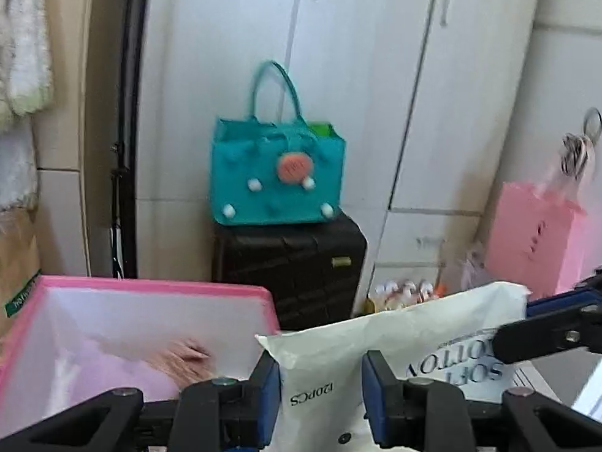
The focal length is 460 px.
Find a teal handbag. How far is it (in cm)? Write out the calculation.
Pixel: (273, 173)
Opposite edges: (213, 141), (345, 148)
Apparent span = √((345 - 213)² + (148 - 141)²) = 132 px
Actual span ≈ 27.5 cm
Distance = focal length · actual span / apparent span = 460 · 27.5 / 132 = 95.8 cm
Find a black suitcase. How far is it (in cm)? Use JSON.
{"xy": [308, 265], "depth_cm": 101.0}
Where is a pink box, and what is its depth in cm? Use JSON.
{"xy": [127, 314], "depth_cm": 36.1}
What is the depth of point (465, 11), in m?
1.01
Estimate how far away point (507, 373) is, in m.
0.19
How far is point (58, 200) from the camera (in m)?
1.09
